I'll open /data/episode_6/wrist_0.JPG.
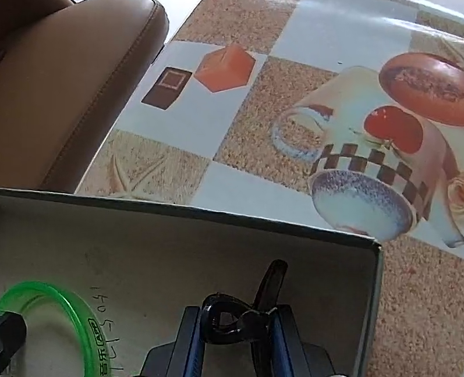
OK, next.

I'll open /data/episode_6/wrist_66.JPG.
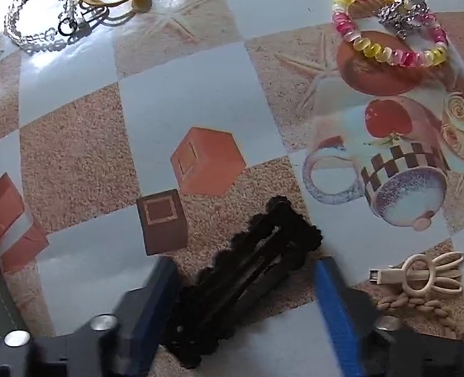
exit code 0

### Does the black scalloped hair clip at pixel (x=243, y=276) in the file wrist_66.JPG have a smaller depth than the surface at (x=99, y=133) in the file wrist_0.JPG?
Yes

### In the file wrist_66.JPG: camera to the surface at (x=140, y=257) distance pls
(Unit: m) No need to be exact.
0.13

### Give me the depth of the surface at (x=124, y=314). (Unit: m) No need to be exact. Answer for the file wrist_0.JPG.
0.14

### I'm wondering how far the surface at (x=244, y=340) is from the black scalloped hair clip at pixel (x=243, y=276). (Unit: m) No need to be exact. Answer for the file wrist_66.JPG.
0.03

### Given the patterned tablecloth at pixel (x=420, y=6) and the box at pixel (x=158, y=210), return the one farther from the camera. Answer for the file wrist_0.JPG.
patterned tablecloth

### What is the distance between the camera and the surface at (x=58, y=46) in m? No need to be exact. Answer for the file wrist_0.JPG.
0.46

